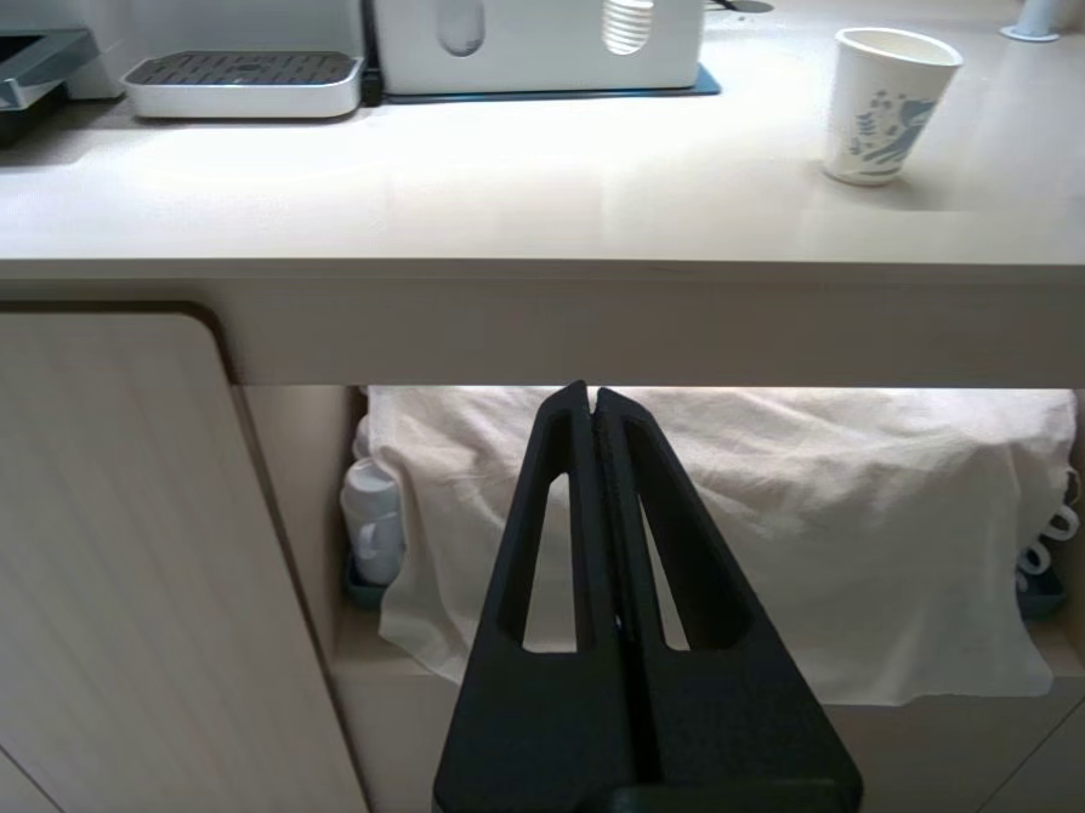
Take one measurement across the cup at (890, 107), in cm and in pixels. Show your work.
Actual size ≈ 6.5 cm
Opposite edges: (831, 102), (932, 112)
Apparent size = √((932 − 831)² + (112 − 102)²) = 101 px
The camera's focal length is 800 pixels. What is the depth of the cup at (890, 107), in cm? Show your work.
Distance = focal length × actual size / apparent size = 800 × 6.5 / 101 = 51.5 cm
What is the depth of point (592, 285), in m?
0.494
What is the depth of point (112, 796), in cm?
101.4
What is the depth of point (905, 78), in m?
0.507
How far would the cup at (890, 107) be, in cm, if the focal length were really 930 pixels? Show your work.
Distance = focal length × actual size / apparent size = 930 × 6.5 / 101 = 59.9 cm
